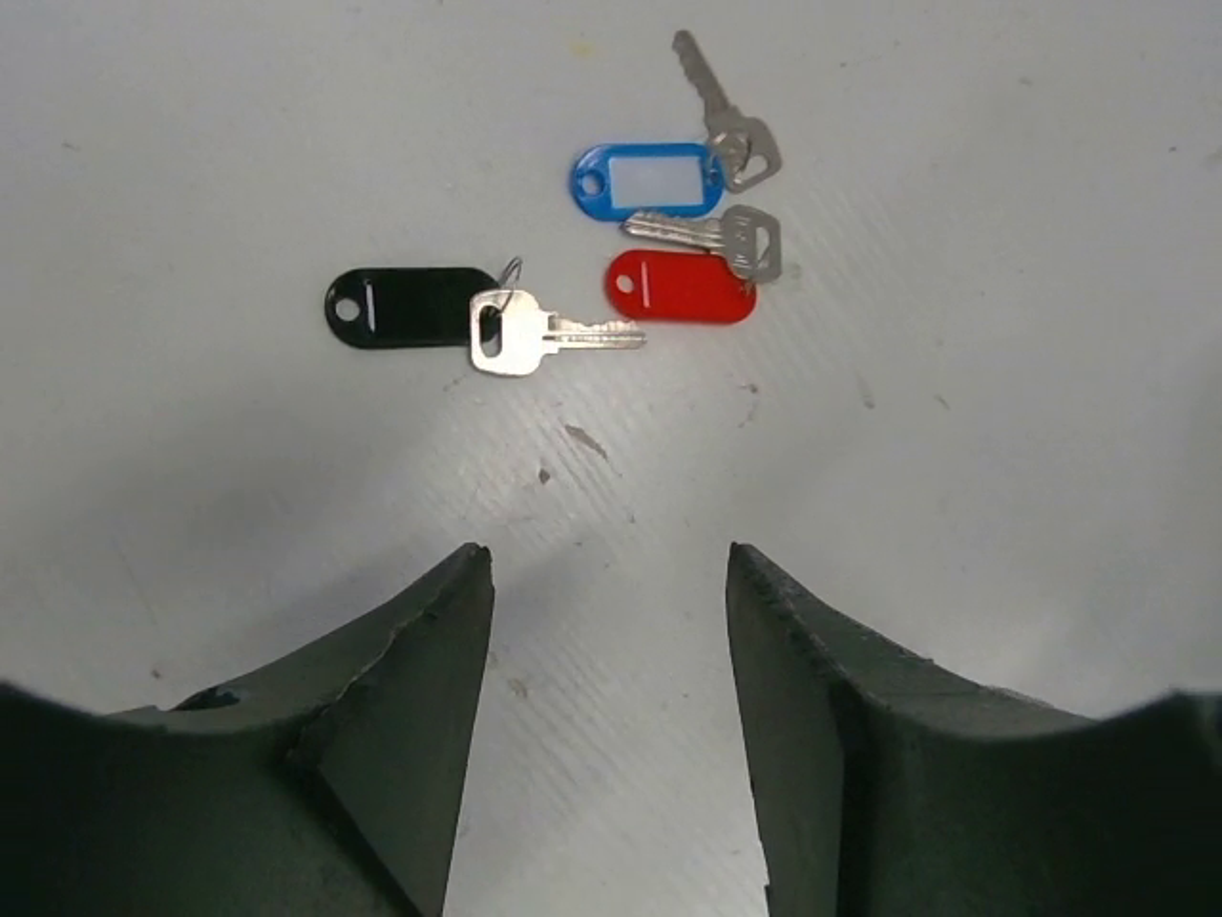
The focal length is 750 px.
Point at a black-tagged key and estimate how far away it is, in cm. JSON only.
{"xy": [379, 306], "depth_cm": 20.3}
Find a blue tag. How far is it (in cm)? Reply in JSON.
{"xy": [592, 182], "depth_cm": 22.2}
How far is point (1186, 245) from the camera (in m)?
0.294
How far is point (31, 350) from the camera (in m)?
0.181
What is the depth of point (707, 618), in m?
0.229
